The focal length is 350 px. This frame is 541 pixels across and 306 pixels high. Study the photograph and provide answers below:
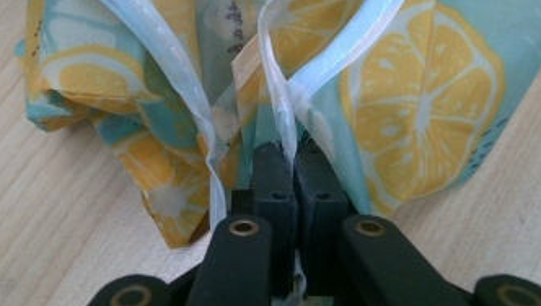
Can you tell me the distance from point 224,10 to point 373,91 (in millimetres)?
59

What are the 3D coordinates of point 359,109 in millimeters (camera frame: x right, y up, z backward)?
(20, 10, -82)

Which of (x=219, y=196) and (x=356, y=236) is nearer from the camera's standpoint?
(x=356, y=236)

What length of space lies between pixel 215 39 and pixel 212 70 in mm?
12

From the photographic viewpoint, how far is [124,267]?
0.363 ft

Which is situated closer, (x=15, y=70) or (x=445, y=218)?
(x=445, y=218)

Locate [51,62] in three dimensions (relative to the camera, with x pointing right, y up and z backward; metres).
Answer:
(-0.052, 0.022, -0.081)

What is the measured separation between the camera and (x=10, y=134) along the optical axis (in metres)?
0.125

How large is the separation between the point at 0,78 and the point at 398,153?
0.482ft

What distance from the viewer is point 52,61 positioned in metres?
0.081

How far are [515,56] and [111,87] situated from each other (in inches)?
3.97

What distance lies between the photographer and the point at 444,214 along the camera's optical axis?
0.112m

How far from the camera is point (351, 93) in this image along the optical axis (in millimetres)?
82

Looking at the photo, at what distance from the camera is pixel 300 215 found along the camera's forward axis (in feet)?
0.267

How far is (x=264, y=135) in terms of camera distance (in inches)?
3.84

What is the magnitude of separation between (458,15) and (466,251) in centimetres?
6.8

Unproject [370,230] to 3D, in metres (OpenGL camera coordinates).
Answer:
(0.020, -0.016, -0.074)

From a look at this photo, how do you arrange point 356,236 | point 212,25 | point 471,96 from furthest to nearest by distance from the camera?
1. point 212,25
2. point 471,96
3. point 356,236

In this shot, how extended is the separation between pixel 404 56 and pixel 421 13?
0.011 meters

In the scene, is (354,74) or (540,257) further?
(540,257)

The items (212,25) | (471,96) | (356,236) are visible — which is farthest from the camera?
(212,25)

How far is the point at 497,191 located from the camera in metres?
0.112

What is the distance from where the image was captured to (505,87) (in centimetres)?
8.7
